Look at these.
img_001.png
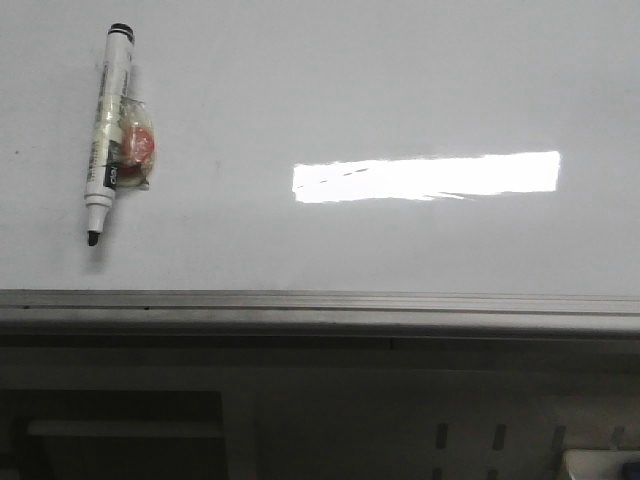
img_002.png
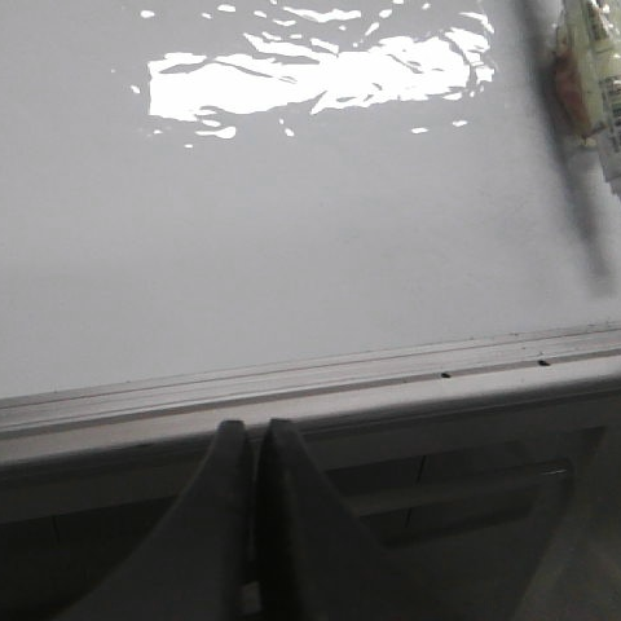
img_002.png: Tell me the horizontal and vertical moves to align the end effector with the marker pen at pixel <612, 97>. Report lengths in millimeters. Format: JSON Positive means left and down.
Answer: {"left_mm": -121, "down_mm": -55}
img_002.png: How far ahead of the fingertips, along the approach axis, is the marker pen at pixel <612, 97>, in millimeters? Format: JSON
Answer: {"result_mm": 126}
